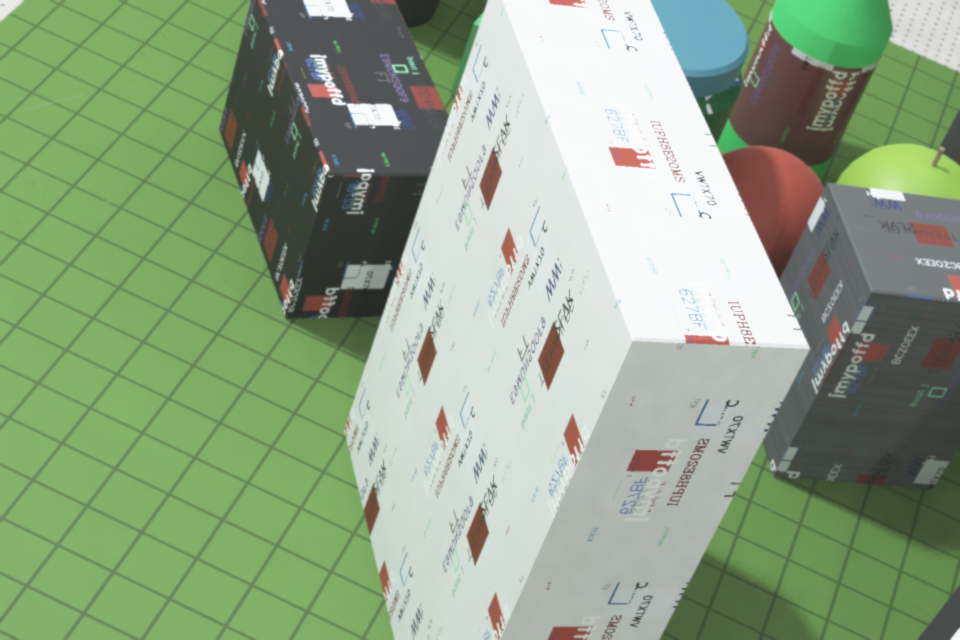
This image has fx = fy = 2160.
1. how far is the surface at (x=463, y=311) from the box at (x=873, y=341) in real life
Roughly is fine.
My estimate is 205 millimetres.
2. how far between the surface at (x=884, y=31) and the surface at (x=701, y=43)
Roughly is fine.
It's about 156 millimetres.
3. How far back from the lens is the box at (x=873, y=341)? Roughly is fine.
854 millimetres or so.
